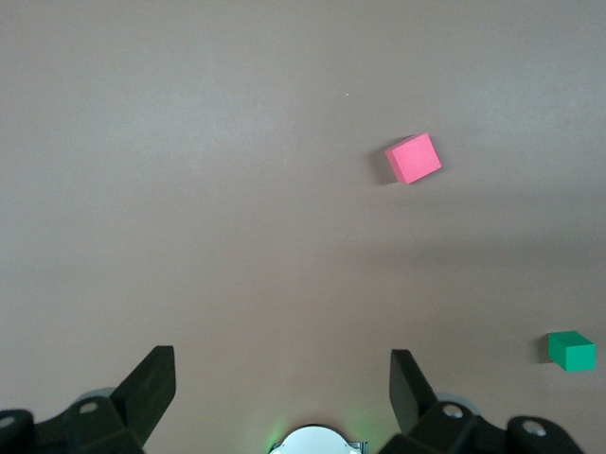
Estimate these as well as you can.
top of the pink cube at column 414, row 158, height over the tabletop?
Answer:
About 59 millimeters
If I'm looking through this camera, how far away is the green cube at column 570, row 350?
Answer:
About 636 millimeters
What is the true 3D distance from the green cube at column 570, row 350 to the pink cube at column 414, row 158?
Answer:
About 442 millimeters
